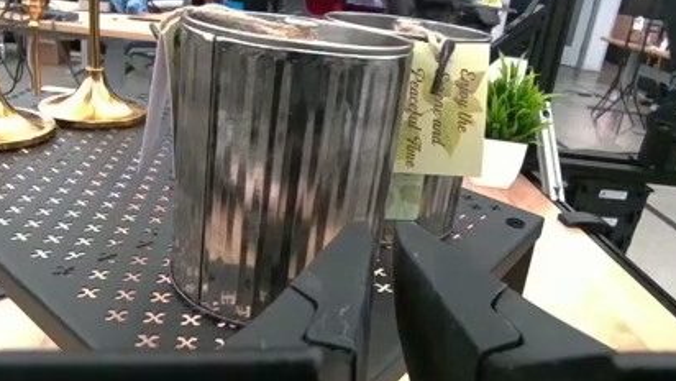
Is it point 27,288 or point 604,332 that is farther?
point 604,332

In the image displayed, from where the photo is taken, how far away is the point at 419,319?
0.085 m

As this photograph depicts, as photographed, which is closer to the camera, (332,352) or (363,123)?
(332,352)

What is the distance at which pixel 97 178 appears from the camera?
0.257m

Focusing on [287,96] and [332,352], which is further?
[287,96]

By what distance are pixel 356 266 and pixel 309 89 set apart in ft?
0.244

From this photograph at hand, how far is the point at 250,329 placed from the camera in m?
0.066

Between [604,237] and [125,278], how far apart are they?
22.71 inches

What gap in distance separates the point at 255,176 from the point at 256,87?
0.088 ft

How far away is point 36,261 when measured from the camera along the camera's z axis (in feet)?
0.618

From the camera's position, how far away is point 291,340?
0.204ft

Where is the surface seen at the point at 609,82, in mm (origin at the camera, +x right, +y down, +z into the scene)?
(2003, -794, 3864)

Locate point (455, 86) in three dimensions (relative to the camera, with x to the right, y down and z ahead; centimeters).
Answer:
(4.5, -4.0, 20.1)

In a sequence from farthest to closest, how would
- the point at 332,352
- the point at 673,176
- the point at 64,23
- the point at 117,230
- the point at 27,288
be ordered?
the point at 64,23
the point at 673,176
the point at 117,230
the point at 27,288
the point at 332,352

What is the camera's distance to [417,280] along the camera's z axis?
8.4 cm

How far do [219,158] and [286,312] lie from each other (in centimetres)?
9.7

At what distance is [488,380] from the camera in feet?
0.192

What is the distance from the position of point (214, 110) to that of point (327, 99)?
34 mm

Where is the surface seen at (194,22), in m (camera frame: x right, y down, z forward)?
(-0.042, -0.049, 0.152)

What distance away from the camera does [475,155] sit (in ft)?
0.688

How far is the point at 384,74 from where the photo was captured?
152mm

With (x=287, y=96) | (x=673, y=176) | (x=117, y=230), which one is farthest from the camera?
(x=673, y=176)

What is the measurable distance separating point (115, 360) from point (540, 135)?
0.802 meters
